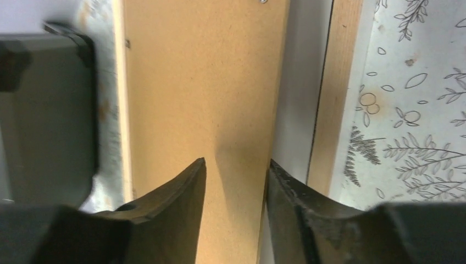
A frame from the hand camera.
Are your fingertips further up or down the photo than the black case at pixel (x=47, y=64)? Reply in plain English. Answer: The fingertips are further down in the photo.
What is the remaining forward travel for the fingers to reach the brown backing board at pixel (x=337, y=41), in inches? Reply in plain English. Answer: The axial distance from the jaws to the brown backing board at pixel (x=337, y=41) is 2.3in.
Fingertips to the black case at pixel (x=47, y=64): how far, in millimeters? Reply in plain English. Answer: The black case at pixel (x=47, y=64) sits 318mm from the gripper's fingertips.
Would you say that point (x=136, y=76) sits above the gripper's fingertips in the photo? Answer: Yes.
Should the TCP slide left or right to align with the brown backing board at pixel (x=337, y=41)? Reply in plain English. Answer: Relative to the end effector, the brown backing board at pixel (x=337, y=41) falls on the right.
